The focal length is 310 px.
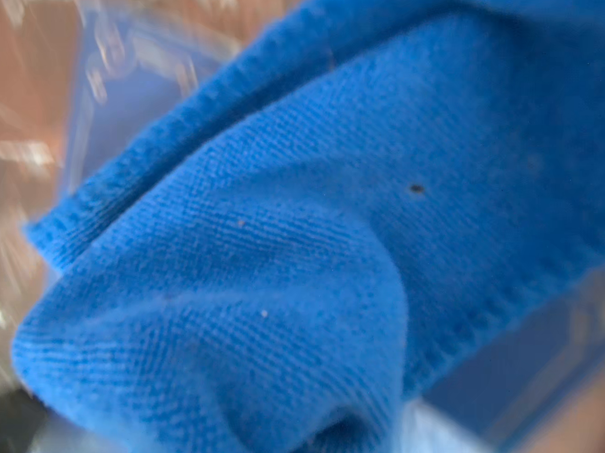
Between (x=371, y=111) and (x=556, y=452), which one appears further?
(x=556, y=452)

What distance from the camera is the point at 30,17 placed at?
8.4 centimetres

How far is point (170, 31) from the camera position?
0.079 metres

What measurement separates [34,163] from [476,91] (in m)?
0.135

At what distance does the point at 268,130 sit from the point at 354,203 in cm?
2.5

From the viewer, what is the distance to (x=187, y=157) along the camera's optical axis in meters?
0.075

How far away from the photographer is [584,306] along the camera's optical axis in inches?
3.17

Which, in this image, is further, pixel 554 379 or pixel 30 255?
pixel 30 255

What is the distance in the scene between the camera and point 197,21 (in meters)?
0.078

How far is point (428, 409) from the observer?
9.4 centimetres

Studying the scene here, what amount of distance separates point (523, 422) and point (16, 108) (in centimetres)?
17.8

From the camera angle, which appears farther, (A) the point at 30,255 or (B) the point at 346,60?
(A) the point at 30,255

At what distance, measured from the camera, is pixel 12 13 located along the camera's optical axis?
0.085 metres

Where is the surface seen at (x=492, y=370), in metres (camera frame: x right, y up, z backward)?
(0.047, -0.034, -0.088)

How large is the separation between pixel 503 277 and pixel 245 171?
6.3 cm

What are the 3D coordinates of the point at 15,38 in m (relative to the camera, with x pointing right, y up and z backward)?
(-0.095, 0.058, -0.087)

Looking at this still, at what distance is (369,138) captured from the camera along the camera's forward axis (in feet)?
0.231

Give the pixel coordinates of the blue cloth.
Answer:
(291, 234)
